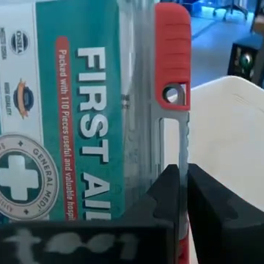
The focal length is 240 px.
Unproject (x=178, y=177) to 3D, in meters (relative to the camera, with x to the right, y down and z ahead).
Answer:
(0.018, 0.018, 0.090)

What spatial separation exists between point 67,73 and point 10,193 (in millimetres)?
63

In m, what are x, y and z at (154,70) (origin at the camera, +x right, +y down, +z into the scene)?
(0.010, -0.026, 0.100)

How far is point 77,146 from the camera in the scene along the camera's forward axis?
0.10 meters

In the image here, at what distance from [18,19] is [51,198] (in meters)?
0.08

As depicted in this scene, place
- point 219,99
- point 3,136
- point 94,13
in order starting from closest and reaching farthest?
point 94,13 < point 3,136 < point 219,99

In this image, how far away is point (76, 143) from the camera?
10.5cm

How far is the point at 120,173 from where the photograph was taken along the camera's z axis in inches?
4.01

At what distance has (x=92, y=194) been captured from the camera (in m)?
0.11

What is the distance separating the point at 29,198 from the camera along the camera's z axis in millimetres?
115

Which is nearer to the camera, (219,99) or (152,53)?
(152,53)

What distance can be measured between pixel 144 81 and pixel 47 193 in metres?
0.07

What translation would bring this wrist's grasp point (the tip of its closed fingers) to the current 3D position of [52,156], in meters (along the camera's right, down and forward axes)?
(-0.059, -0.010, 0.002)

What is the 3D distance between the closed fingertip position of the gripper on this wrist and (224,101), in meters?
0.28

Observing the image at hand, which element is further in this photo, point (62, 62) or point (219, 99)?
point (219, 99)

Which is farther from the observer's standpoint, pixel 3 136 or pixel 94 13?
pixel 3 136

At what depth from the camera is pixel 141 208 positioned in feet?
0.21

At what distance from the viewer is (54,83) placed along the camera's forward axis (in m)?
0.10

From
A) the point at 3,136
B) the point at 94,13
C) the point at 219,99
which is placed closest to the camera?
the point at 94,13

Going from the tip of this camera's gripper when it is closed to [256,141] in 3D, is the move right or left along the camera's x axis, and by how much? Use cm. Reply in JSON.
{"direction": "right", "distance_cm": 16.4}

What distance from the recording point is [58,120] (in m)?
0.10

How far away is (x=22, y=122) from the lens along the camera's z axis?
11.0 cm

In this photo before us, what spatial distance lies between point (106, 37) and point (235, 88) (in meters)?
0.29

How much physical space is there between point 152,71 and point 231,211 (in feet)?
0.21

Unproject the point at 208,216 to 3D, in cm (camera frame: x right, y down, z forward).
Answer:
(2.2, 2.5, 6.6)

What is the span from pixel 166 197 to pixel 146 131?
3.9 centimetres

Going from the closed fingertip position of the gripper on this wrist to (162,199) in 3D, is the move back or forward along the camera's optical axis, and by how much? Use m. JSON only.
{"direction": "back", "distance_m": 0.036}
